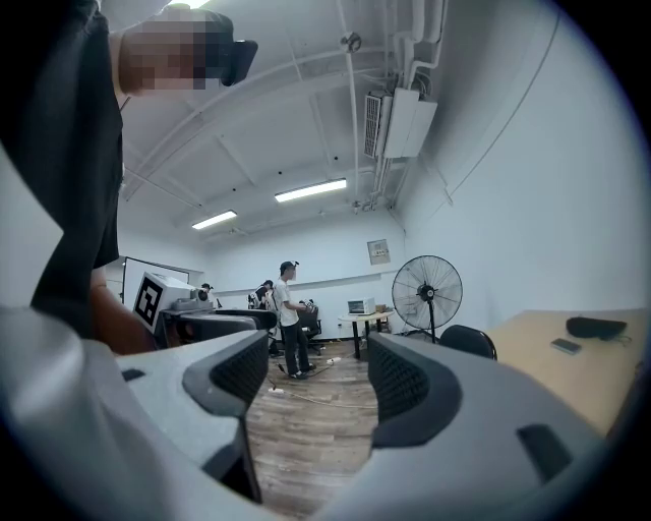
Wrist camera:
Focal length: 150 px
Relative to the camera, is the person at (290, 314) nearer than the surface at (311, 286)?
Yes.

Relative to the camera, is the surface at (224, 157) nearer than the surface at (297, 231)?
Yes.

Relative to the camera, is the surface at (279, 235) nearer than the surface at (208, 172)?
No.

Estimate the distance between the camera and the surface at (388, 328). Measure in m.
3.02 meters.

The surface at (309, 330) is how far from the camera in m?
3.09 meters.

